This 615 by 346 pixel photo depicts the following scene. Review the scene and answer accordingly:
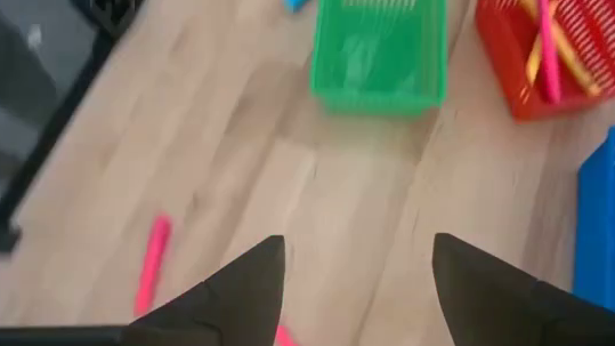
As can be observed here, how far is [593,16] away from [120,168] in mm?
475

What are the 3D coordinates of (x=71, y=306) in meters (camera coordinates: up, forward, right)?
(-0.116, 0.323, -0.204)

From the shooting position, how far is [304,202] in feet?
1.110

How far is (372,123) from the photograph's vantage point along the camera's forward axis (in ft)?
1.175

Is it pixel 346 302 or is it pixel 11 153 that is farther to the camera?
pixel 11 153

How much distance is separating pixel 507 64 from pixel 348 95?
159 millimetres

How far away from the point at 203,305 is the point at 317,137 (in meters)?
0.301

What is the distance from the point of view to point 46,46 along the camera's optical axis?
0.411m

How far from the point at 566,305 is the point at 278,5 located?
0.410m

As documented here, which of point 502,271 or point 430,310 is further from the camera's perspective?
point 430,310

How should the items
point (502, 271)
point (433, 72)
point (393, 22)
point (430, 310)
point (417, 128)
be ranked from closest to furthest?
point (502, 271), point (430, 310), point (433, 72), point (417, 128), point (393, 22)

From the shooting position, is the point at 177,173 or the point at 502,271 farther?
the point at 177,173

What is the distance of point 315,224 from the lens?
33.1 centimetres

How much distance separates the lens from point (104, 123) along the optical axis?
0.376 m

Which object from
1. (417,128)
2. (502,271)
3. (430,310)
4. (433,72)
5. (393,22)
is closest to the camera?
(502,271)

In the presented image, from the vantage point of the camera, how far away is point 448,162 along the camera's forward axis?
0.342m

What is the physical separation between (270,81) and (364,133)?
0.109 metres

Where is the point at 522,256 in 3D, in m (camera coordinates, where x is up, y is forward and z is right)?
(-0.073, 0.311, 0.189)

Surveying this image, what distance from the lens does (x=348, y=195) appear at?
13.30 inches

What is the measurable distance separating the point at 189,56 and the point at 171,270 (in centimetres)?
21.7

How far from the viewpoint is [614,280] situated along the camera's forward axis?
0.297m

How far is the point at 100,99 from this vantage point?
0.385 meters

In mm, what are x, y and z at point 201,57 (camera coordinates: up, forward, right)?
(119, 393, -109)
